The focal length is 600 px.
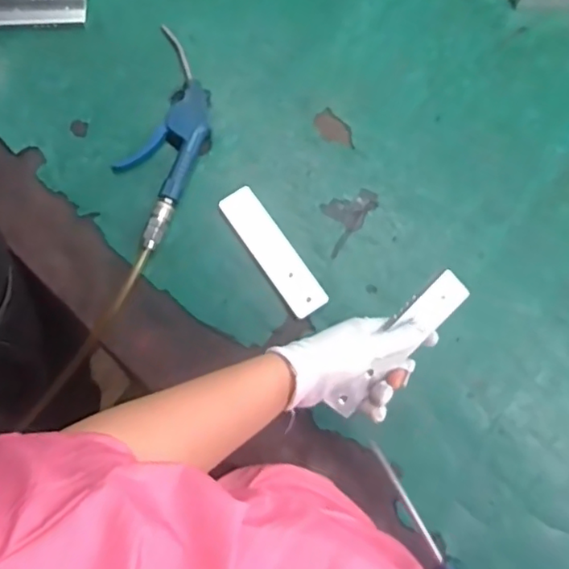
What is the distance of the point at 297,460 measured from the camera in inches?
23.19

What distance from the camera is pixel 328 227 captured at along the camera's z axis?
0.664 m

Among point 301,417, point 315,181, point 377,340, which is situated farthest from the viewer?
point 315,181

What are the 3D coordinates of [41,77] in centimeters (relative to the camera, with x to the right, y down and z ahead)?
(-28.7, -24.5, 70.2)

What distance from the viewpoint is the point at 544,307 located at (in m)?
0.647

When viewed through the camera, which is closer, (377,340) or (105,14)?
(377,340)

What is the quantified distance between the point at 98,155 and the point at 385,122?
331mm

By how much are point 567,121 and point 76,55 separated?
0.580m

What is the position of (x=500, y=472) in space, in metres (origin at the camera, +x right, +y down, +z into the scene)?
(0.216, 0.188, 0.603)

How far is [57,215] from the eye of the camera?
25.76 inches

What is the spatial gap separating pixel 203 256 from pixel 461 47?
39.4cm

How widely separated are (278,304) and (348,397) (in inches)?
5.64

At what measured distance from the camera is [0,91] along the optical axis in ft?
2.285

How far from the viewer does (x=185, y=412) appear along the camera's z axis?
0.461m

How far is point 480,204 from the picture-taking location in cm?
67.6

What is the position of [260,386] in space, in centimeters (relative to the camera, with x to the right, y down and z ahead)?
(-1.9, 8.1, 47.6)

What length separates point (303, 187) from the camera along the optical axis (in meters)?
0.677

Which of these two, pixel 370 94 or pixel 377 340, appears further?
pixel 370 94

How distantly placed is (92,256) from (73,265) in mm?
21

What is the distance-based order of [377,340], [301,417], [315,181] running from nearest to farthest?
[377,340] < [301,417] < [315,181]

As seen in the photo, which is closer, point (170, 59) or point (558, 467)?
point (558, 467)

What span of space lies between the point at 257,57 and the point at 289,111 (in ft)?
0.269

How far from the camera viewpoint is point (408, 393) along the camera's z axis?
24.77 inches
